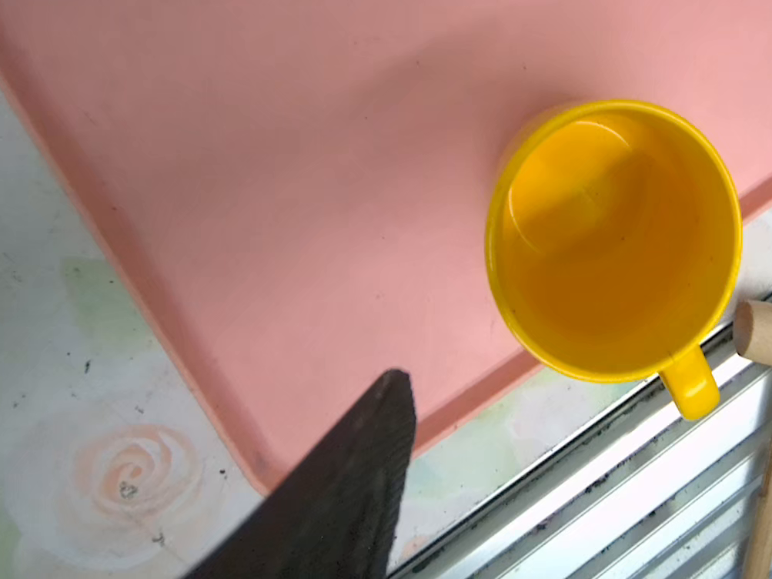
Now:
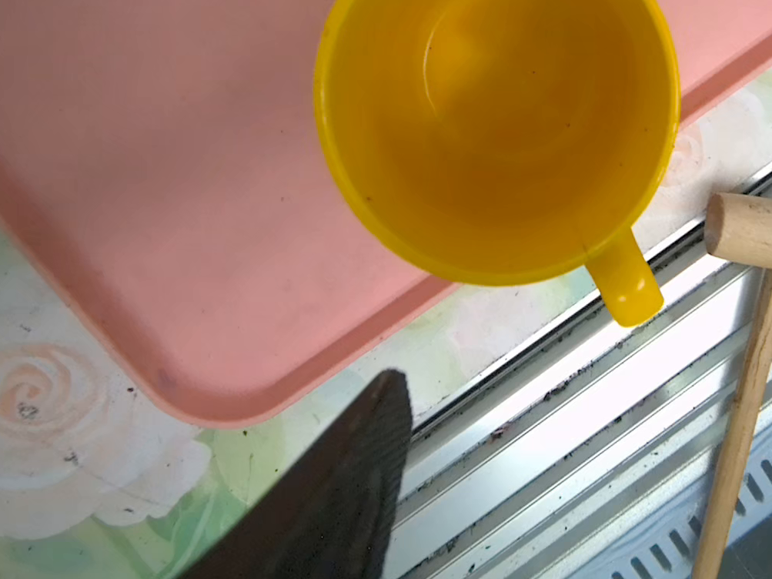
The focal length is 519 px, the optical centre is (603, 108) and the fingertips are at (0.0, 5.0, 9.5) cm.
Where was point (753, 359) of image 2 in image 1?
out of view
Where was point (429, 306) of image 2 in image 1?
[497, 398]
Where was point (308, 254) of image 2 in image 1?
[393, 347]
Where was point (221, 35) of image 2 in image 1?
[343, 157]
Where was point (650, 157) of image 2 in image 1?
[717, 282]
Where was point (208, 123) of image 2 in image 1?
[323, 229]
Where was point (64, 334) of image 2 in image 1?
[172, 416]
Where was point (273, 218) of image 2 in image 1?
[368, 313]
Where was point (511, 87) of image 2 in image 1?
[579, 207]
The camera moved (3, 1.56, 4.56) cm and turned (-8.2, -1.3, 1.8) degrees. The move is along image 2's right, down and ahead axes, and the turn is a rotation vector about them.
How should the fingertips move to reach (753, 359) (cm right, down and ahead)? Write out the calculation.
Match in image 1: out of view, so can't triangulate
Depth ≈ 22.7 cm
Right of the camera ≈ 6.6 cm
Down from the camera ≈ 10.3 cm
From the fingertips = (right, down, depth) − fingertips = (6.6, 10.3, 22.7) − (0.0, 5.0, 9.5) = (6.6, 5.3, 13.2) cm
Between the fingers? no
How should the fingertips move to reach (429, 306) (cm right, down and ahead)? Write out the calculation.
Match in image 1: (497, 398)
Lens distortion: small
With the camera's turn undone = (497, 398) rotated by (8.2, 1.3, -1.8) degrees = (523, 309)
Shift in x = 523 − 429 = 94 px
Pixels from centre = 523 − 603 = -80 px
Depth = (focal length × move right − pixels from centre × move ahead) ÷ shift = (519 × 3 − (-80) × 4.56) ÷ 94 = (1557 − (-364.8)) ÷ 94 = 1921.8 ÷ 94 = 20.4 cm
Right of the camera ≈ -6.8 cm
Down from the camera ≈ 7.3 cm
From the fingertips = (right, down, depth) − fingertips = (-6.8, 7.3, 20.4) − (0.0, 5.0, 9.5) = (-6.8, 2.3, 10.9) cm
Between the fingers? no
